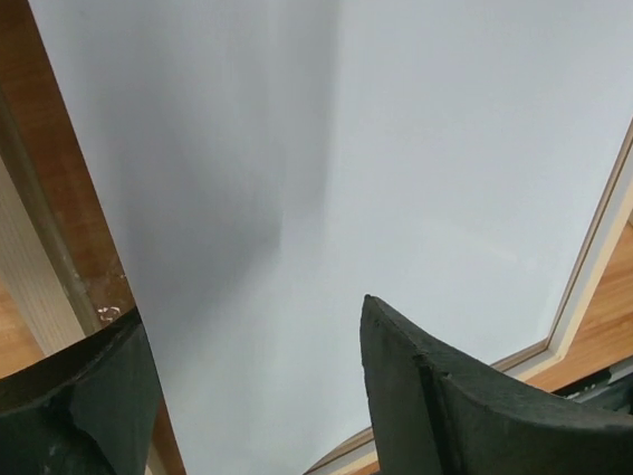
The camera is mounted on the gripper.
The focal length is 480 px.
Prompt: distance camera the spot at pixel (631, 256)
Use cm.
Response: 42.5 cm.

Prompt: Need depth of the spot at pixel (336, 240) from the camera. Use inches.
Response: 8.9 in.

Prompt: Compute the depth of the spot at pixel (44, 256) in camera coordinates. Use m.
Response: 0.142 m.

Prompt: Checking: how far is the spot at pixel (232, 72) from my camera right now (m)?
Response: 0.159 m.

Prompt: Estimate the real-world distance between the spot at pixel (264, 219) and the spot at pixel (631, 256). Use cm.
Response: 36.3 cm.

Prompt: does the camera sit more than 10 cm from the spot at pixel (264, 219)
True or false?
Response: True.

